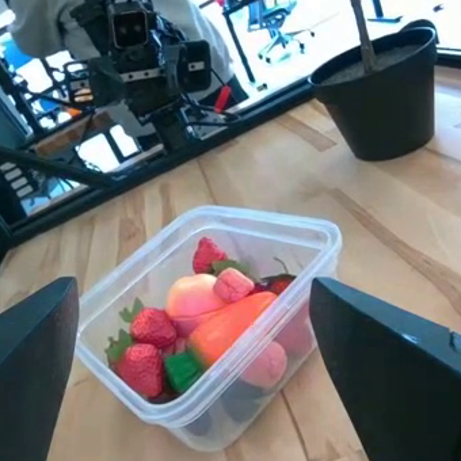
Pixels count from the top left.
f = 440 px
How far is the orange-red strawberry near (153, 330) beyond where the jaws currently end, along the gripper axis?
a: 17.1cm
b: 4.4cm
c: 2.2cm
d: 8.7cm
a
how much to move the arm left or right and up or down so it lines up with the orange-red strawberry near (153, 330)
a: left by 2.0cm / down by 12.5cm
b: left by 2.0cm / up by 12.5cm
a
